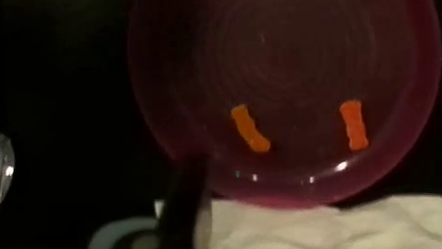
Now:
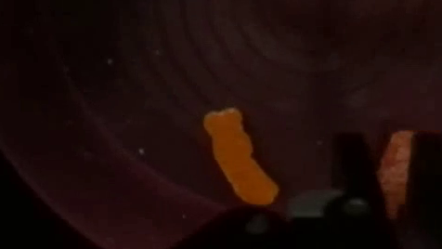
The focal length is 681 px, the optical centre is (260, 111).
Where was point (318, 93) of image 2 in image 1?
[283, 101]
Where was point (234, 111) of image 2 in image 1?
[244, 106]
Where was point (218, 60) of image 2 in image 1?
[236, 83]
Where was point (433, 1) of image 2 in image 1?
[334, 58]
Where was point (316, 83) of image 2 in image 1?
[281, 96]
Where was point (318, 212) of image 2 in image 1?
on the gripper
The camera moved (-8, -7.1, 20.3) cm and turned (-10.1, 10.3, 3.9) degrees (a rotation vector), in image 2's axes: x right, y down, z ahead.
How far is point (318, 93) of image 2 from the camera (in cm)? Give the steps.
Same point in image 1: (283, 101)
Lens distortion: small
With the camera's turn undone = (283, 101) rotated by (10.1, -10.3, -3.9) degrees = (154, -19)
Disparity in x = 154 - 318 = -164 px
Pixels from centre = 154 - 260 = -106 px
Depth = (focal length * move right - pixels from centre * move ahead) / disparity = (681 * (-8) - (-106) * 20.3) / (-164) = (-5448 - (-2151.8)) / (-164) = -3296.2 / (-164) = 20.1 cm
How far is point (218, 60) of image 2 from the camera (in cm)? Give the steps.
Same point in image 1: (236, 83)
Lens distortion: small
With the camera's turn undone = (236, 83) rotated by (10.1, -10.3, -3.9) degrees = (103, -36)
Disparity in x = 103 - 218 = -115 px
Pixels from centre = 103 - 260 = -157 px
Depth = (focal length * move right - pixels from centre * move ahead) / disparity = (681 * (-8) - (-157) * 20.3) / (-115) = (-5448 - (-3187.1)) / (-115) = -2260.9 / (-115) = 19.7 cm
